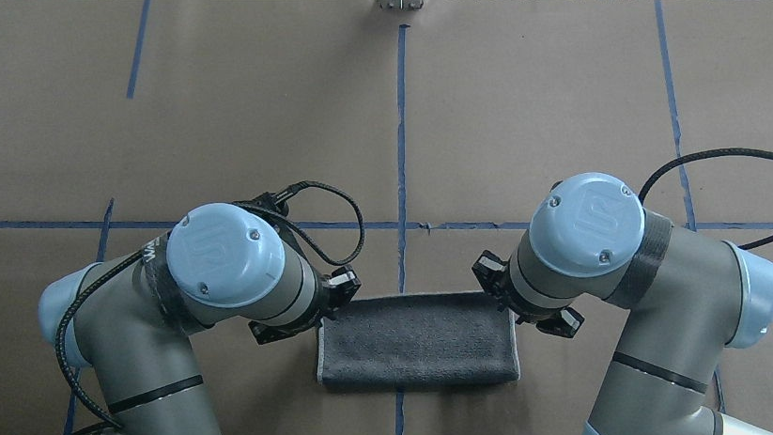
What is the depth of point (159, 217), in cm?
89.6
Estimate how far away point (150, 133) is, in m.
0.94
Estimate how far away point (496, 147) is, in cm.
94.0
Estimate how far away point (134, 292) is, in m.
0.50
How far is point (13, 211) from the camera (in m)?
0.90
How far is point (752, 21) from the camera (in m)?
1.03
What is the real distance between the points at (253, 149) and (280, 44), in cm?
19.3
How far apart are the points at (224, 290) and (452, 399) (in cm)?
40.6
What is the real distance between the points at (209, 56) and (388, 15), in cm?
28.1
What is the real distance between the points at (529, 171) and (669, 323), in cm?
48.0
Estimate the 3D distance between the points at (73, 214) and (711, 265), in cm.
80.5
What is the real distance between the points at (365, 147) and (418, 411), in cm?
38.6
